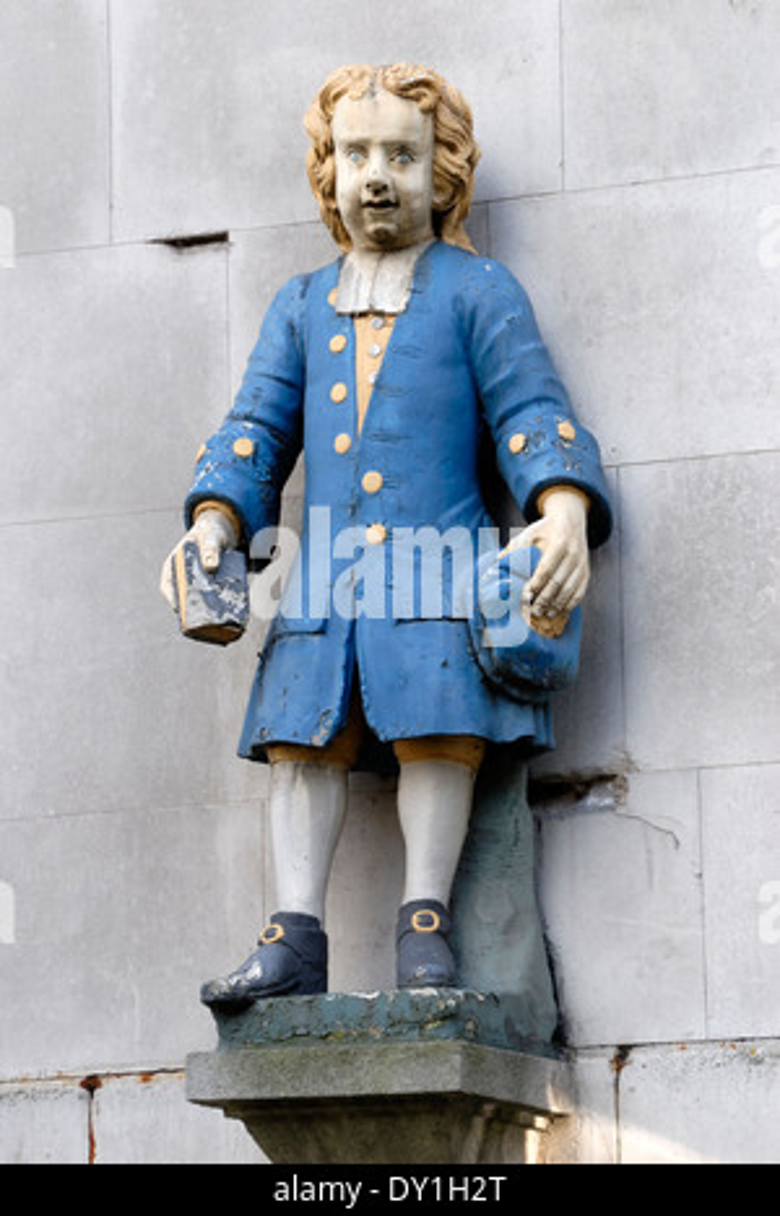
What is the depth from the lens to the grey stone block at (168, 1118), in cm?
732.8
